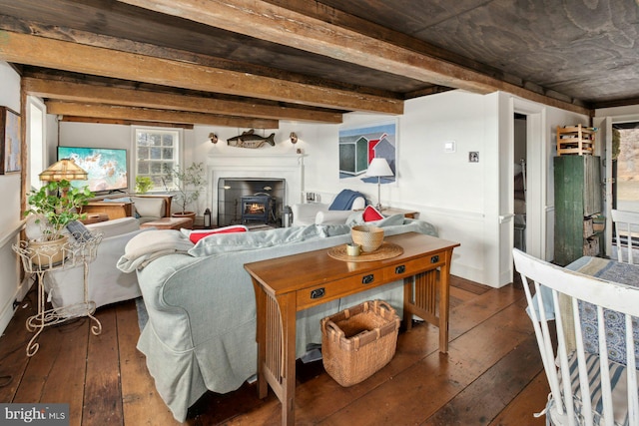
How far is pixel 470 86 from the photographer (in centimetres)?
286

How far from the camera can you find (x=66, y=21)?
2.09m

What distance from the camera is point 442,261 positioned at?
2061 millimetres

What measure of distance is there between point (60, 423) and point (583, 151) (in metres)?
5.36

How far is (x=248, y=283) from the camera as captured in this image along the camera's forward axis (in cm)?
171

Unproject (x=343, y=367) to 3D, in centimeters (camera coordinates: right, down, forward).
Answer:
(13, 85, 176)

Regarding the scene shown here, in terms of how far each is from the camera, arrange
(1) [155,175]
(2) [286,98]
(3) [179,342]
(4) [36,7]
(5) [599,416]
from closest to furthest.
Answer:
(5) [599,416] < (3) [179,342] < (4) [36,7] < (2) [286,98] < (1) [155,175]

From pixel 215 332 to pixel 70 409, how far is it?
82 centimetres

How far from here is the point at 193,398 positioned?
1562 mm

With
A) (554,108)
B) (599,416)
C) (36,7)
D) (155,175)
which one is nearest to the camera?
(599,416)

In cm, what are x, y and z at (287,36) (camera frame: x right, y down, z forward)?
(-18, -98, 177)

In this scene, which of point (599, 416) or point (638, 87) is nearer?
point (599, 416)

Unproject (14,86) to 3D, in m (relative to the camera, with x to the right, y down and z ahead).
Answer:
(-2.67, -1.11, 2.81)

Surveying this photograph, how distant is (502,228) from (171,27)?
11.3 ft

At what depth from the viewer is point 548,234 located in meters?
4.18

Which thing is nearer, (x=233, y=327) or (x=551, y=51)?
(x=233, y=327)

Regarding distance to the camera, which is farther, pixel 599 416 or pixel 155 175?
pixel 155 175

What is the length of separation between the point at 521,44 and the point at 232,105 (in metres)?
3.17

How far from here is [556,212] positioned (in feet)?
13.8

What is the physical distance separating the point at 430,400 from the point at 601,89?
14.0 feet

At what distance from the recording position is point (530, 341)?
2297mm

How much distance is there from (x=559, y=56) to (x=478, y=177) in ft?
4.01

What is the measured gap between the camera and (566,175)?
4.01 metres
